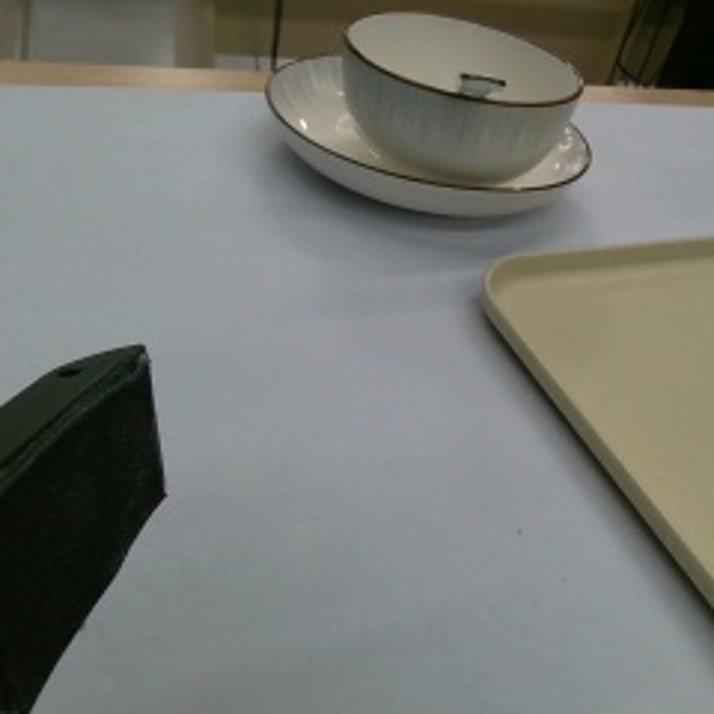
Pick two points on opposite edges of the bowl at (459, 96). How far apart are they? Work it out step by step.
Physical span ≈ 10.6 cm
Edge pixels: (343, 57), (564, 136)
Apparent span = √((564 - 343)² + (136 - 57)²) = 235 px
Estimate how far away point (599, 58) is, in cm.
169.0
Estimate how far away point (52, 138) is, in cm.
32.6
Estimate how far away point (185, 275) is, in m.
0.261
